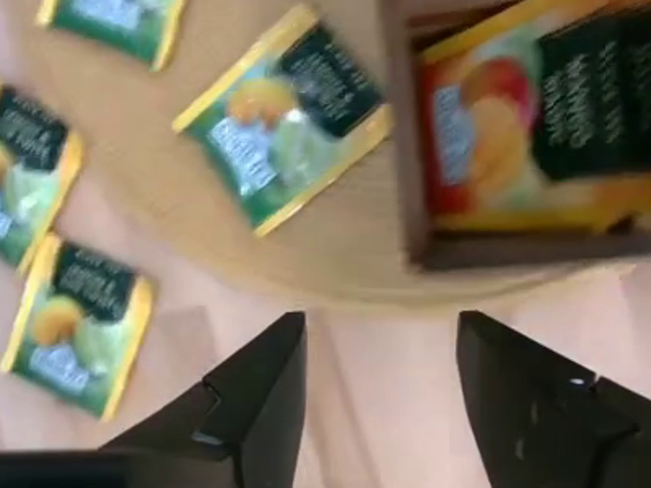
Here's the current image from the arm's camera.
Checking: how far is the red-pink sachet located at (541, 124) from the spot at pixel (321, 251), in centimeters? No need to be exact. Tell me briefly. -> About 11 centimetres.
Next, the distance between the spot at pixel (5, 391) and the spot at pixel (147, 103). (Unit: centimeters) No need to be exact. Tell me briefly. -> Roughly 17 centimetres in a straight line.
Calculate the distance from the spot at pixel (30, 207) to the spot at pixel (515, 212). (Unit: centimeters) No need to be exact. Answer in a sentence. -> They're about 22 centimetres apart.
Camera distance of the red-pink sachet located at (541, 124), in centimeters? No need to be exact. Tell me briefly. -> 15 centimetres, roughly.
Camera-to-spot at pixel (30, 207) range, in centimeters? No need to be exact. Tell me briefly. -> Looks like 26 centimetres.
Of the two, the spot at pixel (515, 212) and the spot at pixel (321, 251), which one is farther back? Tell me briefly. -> Probably the spot at pixel (321, 251).
